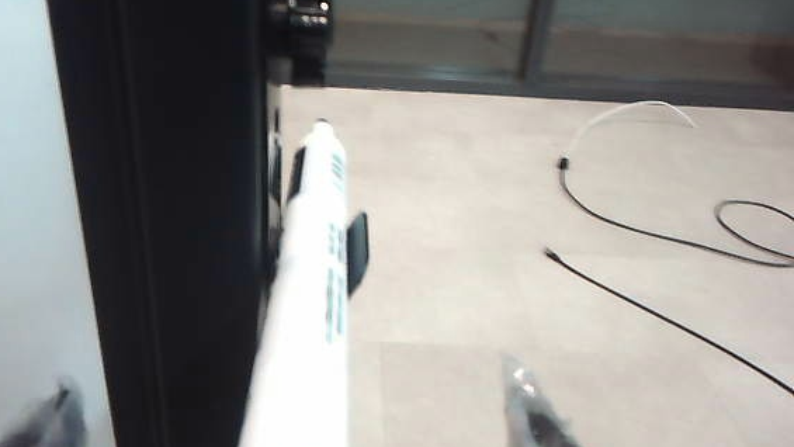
Operator: sideways and vertical correction to aim the gripper at the black clamp knob @ [302, 3]?
1: right 0.000 m, then down 0.048 m
2: right 0.000 m, then up 0.048 m
Robot: 2: right 0.000 m, then up 0.048 m
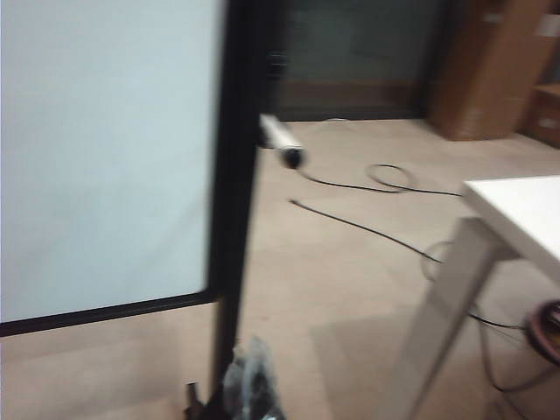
Operator: sideways and vertical correction to aim the gripper at the whiteboard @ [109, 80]?
1: left 0.108 m, then up 0.018 m
2: right 0.108 m, then up 0.018 m
Robot: 1: left 0.108 m, then up 0.018 m
